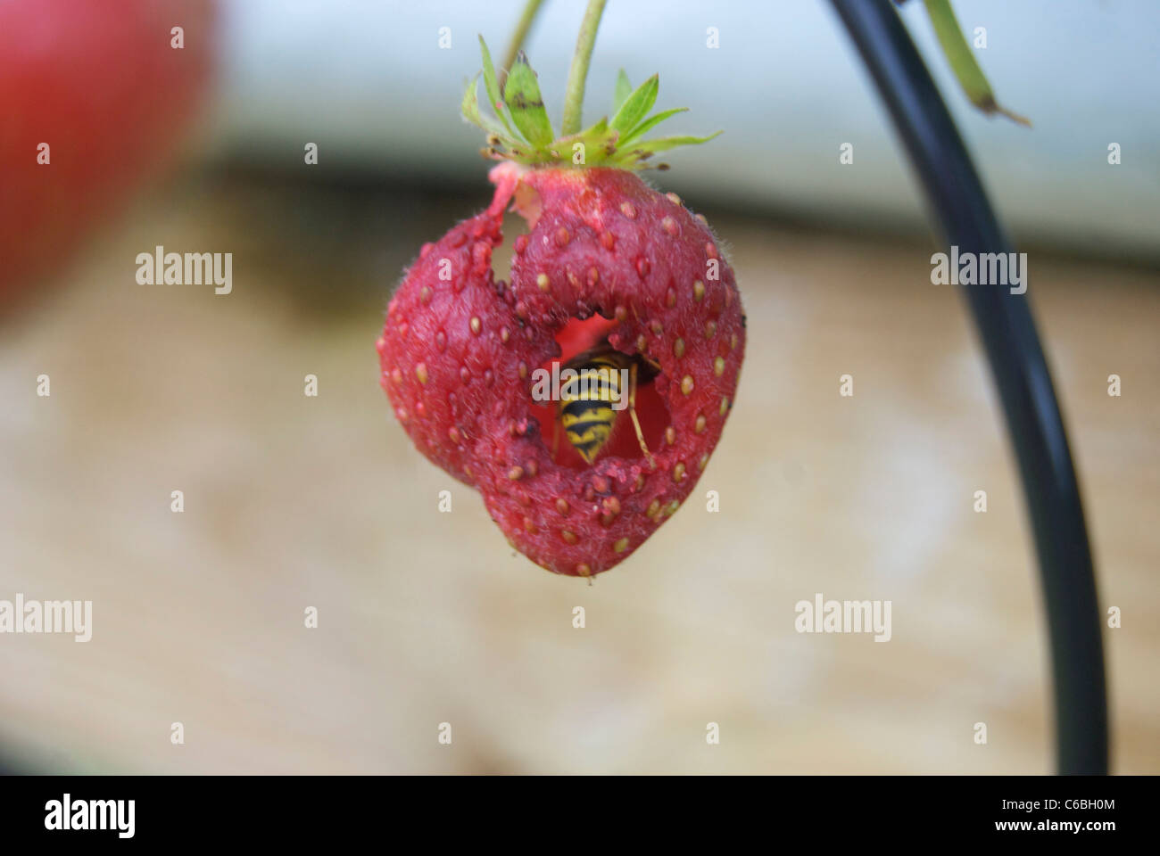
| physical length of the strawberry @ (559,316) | 4.4 cm |
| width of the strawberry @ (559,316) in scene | 3.1 cm |
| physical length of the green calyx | 2.2 cm |
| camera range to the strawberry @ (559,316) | 13.5 cm |
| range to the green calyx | 13.3 cm |
